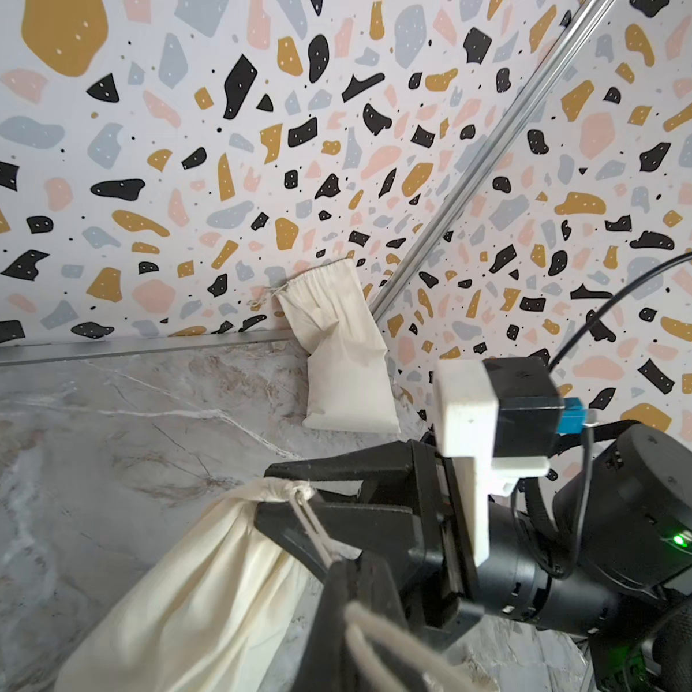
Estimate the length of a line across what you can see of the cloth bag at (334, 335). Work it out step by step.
True span ~ 27.2 cm
Edges: (319, 267), (355, 431)
Span in pixels = sqrt((355 - 319)**2 + (431 - 267)**2) = 168 px
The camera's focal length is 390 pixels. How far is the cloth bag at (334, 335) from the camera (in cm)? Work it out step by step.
Depth = focal length * true span / span in pixels = 390 * 27.2 / 168 = 63.1 cm
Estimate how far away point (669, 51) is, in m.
0.559
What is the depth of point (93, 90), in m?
0.336
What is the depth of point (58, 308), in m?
0.463
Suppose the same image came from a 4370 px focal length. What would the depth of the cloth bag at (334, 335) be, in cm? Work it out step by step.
Depth = focal length * true span / span in pixels = 4370 * 27.2 / 168 = 707.5 cm
